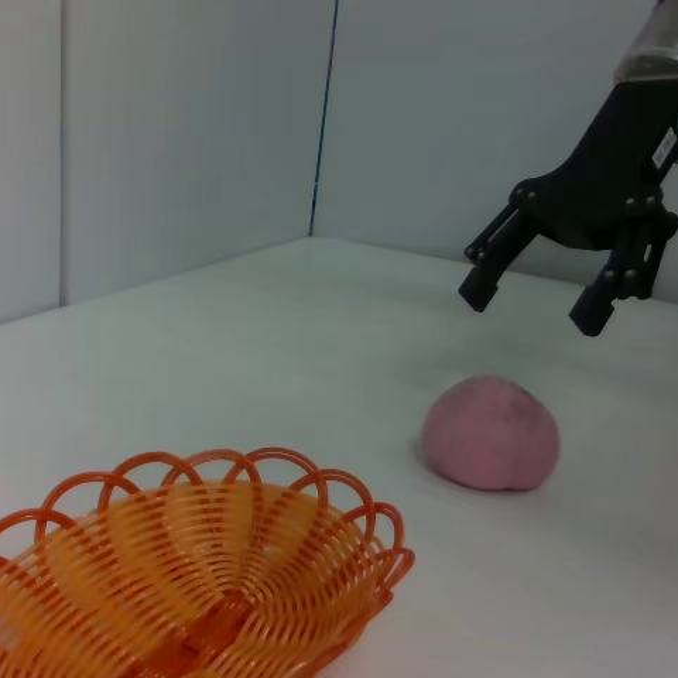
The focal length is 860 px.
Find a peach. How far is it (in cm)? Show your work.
Pixel: (492, 431)
Edge pixels: (467, 487), (518, 386)
Size in the image = √((518 - 467)² + (487 - 386)²) = 113 px
Real size ≈ 5.5 cm
Depth = focal length × real size / size in the image = 860 × 5.5 / 113 = 41.9 cm
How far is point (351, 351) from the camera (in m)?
0.59
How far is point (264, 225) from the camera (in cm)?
84.0
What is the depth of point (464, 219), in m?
0.84
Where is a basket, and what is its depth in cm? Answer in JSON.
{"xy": [177, 567], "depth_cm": 31.8}
